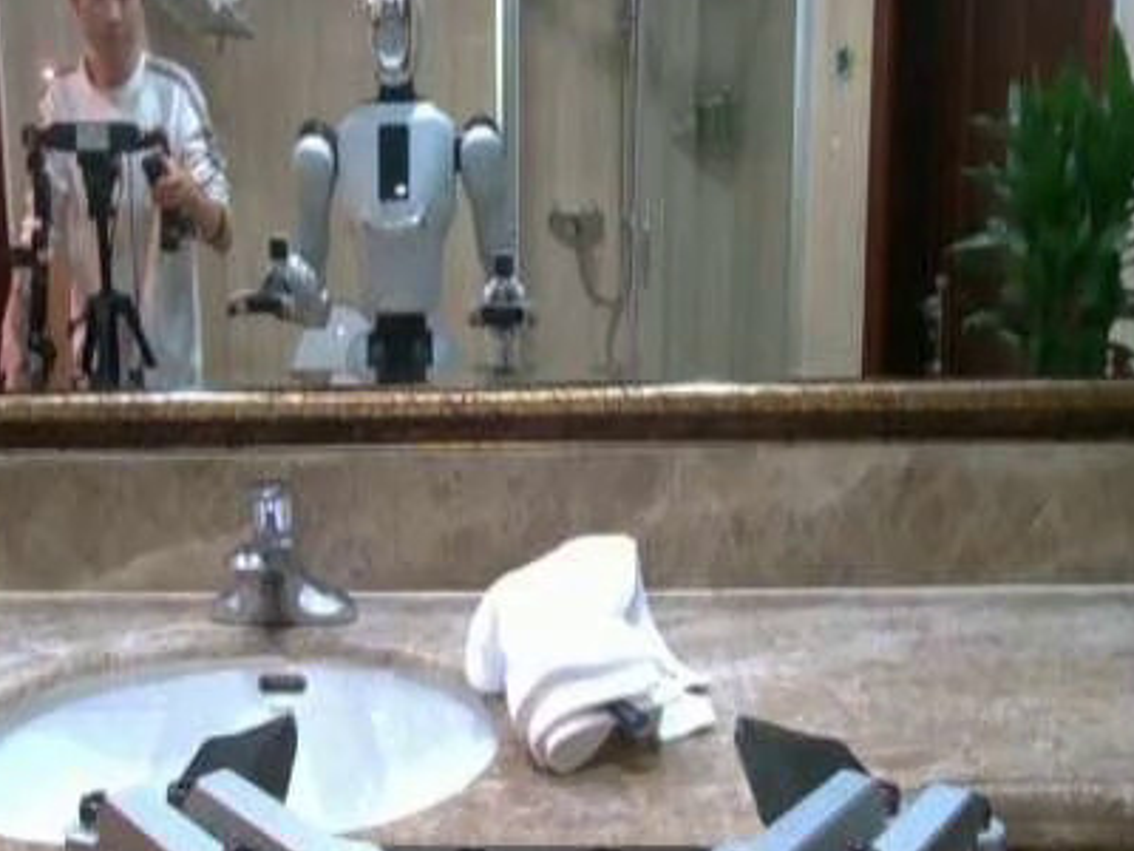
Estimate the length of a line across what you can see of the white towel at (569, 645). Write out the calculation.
True size ~ 14.9 cm
Edge pixels: (528, 565), (614, 731)
Apparent size = sqrt((614 - 528)**2 + (731 - 565)**2) = 187 px
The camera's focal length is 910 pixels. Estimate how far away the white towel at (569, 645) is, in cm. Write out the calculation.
Depth = focal length * true size / apparent size = 910 * 14.9 / 187 = 72.5 cm
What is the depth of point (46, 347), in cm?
212.5
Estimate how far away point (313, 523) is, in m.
1.022
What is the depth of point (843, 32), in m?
2.313
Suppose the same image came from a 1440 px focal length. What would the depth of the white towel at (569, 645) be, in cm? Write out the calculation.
Depth = focal length * true size / apparent size = 1440 * 14.9 / 187 = 114.7 cm
